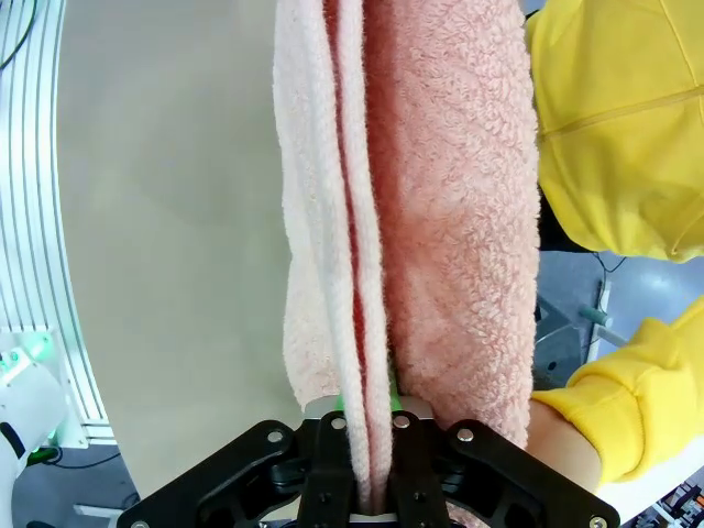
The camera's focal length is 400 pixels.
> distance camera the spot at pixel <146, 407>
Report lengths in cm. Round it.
Approx. 46 cm
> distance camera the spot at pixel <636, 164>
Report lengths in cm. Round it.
Approx. 34 cm
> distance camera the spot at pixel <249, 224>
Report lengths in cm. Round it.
Approx. 43 cm
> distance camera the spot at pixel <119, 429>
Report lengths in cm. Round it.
Approx. 46 cm
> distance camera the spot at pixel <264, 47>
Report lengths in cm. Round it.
Approx. 39 cm
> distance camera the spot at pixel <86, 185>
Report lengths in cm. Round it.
Approx. 38 cm
